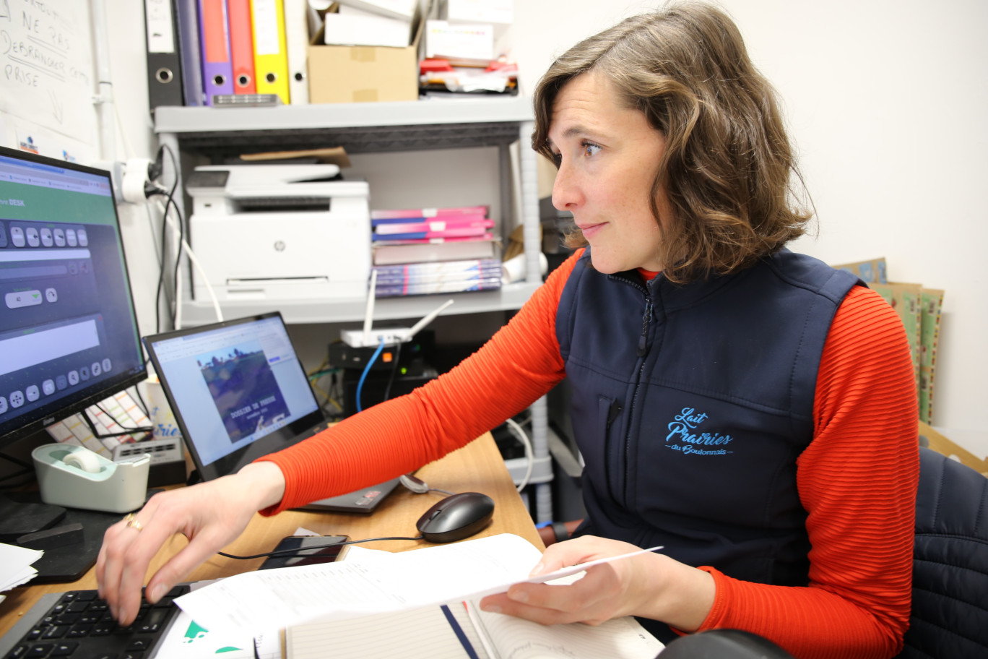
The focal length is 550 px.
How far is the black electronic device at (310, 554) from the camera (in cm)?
63.7
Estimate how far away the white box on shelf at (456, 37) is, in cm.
140.9
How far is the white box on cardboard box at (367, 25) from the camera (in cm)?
135.4
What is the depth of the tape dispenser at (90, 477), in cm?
71.8
